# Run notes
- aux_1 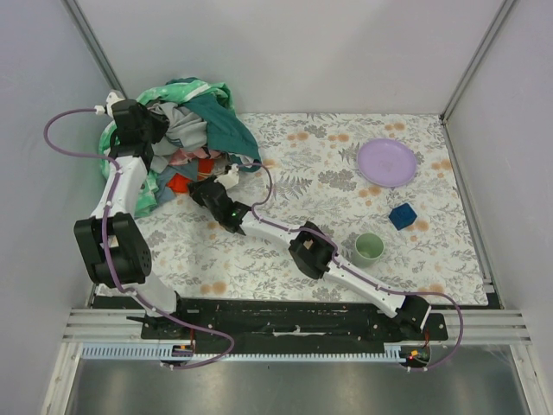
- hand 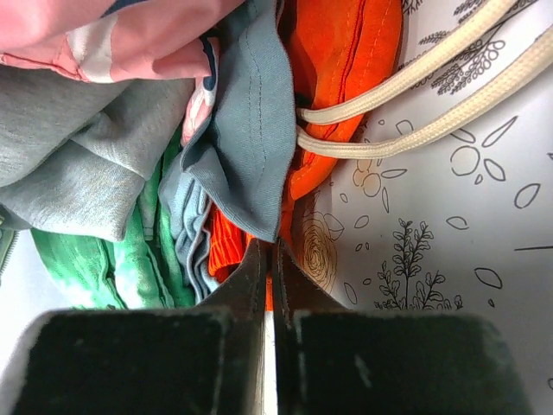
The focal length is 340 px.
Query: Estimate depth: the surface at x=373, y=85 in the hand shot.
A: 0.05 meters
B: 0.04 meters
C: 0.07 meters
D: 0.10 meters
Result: D
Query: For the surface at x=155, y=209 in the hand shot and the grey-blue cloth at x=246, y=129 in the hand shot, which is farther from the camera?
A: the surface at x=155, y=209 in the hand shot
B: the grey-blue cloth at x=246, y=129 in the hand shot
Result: A
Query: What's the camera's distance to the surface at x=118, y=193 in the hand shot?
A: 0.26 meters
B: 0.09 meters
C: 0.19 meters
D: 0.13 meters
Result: C
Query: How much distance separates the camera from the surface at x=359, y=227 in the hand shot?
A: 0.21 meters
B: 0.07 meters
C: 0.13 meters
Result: C
